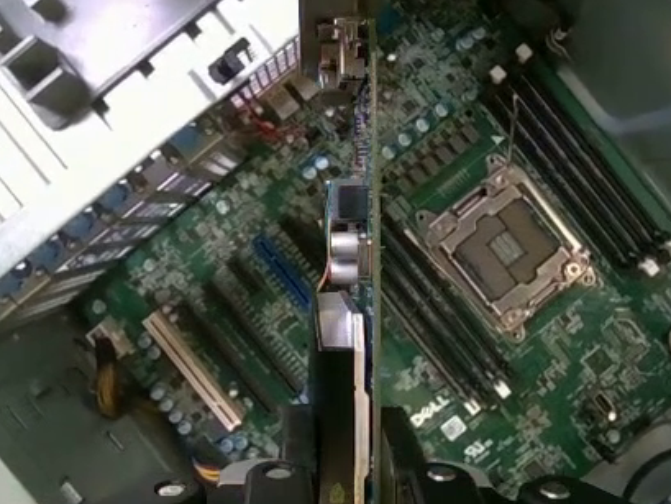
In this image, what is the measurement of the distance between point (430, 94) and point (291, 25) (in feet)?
0.556

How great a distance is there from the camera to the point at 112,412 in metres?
0.340

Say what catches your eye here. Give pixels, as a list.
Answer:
- gpu (348, 238)

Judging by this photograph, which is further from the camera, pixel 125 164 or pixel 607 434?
pixel 607 434

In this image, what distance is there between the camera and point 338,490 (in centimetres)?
15.4

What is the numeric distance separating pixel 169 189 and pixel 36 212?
0.076 m

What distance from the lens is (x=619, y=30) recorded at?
0.315 metres

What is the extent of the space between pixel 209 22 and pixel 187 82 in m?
0.187

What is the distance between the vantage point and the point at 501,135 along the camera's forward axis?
1.317ft

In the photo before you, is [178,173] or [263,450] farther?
[263,450]

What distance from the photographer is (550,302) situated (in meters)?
0.408

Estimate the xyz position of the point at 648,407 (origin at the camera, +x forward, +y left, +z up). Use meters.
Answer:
(0.414, -0.194, -0.096)

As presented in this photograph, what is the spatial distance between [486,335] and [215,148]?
0.208 metres

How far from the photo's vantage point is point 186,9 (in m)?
0.407

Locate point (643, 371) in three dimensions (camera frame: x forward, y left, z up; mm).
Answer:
(413, -190, -74)

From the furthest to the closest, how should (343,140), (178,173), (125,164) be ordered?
(343,140) > (178,173) > (125,164)

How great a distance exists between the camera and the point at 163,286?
0.398 m

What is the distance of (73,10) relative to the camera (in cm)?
40.3
